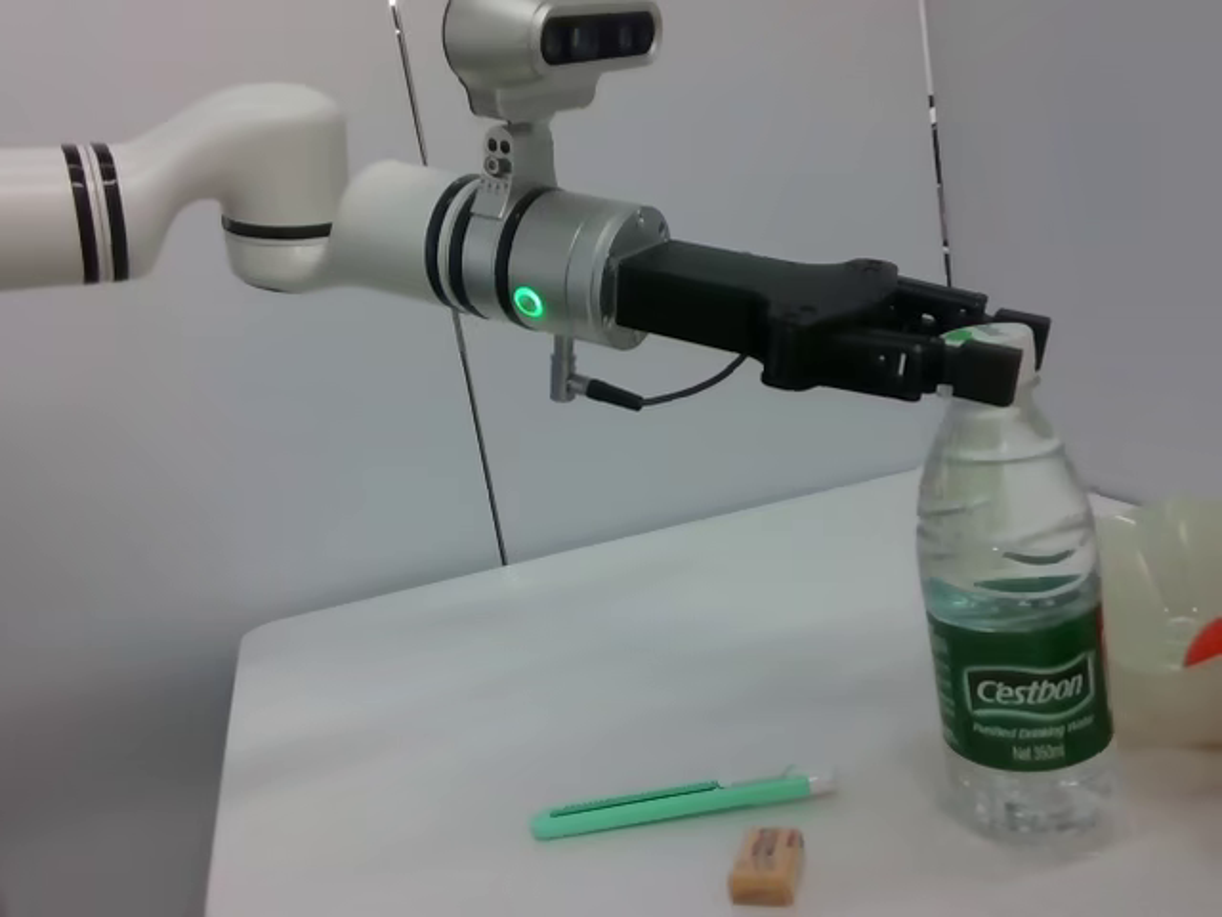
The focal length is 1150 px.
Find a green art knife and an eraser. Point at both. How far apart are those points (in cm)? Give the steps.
Green art knife: pixel (678, 805), depth ≈ 47.7 cm
Eraser: pixel (764, 864), depth ≈ 41.4 cm
Difference in the image plane ≈ 2.8 cm
Depth difference = 47.7 − 41.4 = 6.3 cm
Straight-line distance = √(difference in the image plane² + depth difference²) = √(2.8² + 6.3²) = 6.9 cm
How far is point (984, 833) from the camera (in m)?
0.436
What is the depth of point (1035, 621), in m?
0.397
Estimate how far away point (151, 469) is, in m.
0.811
